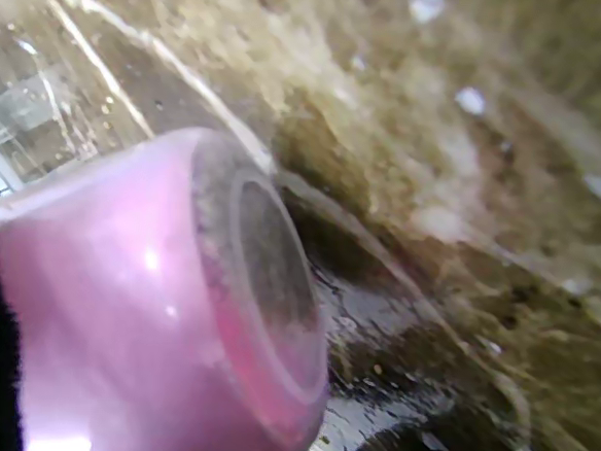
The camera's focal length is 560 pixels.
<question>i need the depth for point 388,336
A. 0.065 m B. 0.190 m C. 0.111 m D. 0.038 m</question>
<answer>C.</answer>
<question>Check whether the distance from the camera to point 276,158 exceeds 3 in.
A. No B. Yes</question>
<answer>B.</answer>
